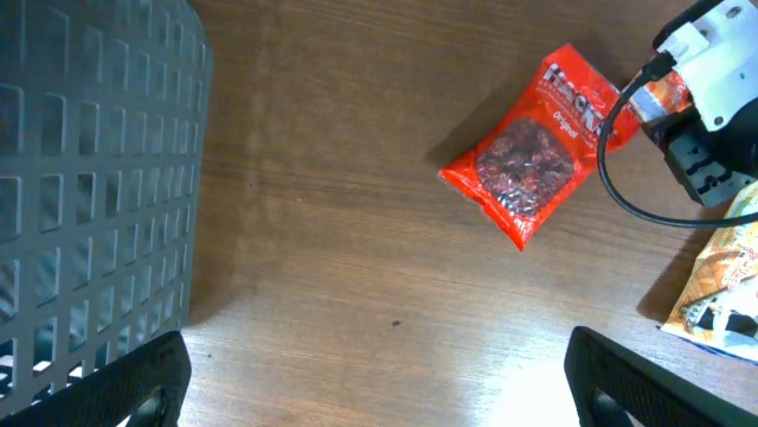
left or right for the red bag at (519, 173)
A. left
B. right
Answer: B. right
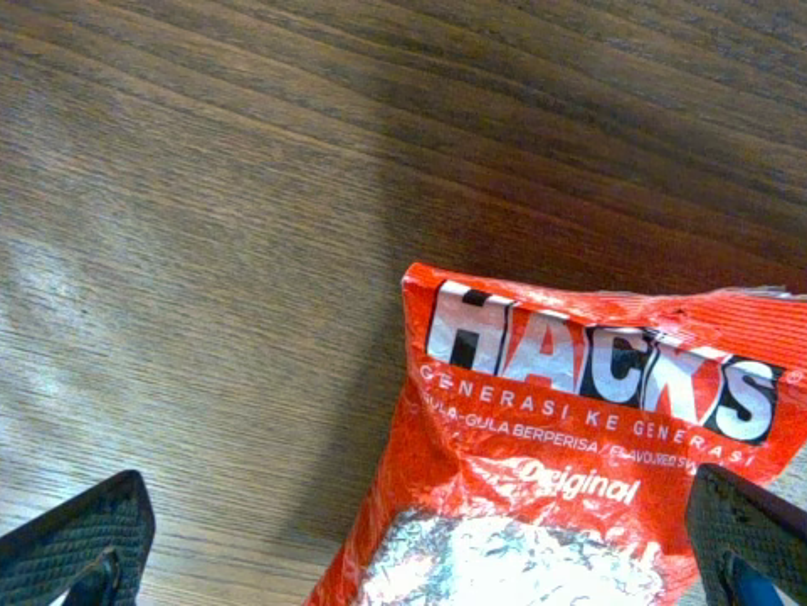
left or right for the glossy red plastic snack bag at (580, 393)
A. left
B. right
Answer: B. right
